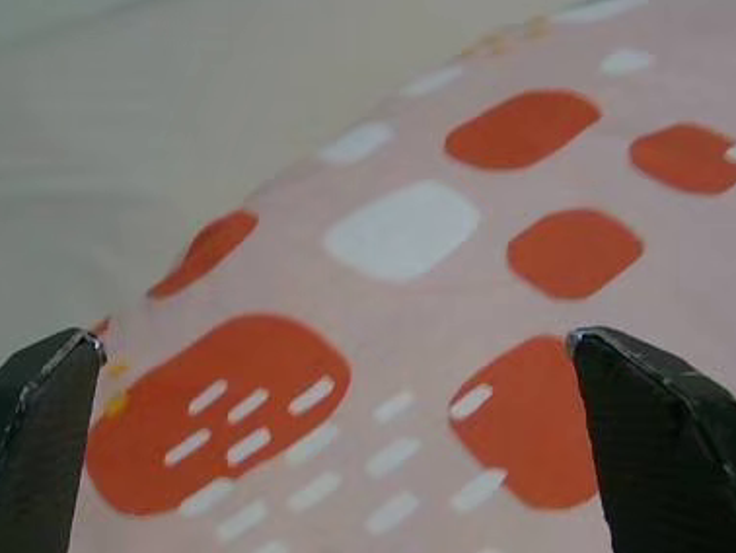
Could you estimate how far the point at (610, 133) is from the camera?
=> 33.7 cm
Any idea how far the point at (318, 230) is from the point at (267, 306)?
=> 4.3 cm
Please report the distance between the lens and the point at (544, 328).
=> 26.7 cm
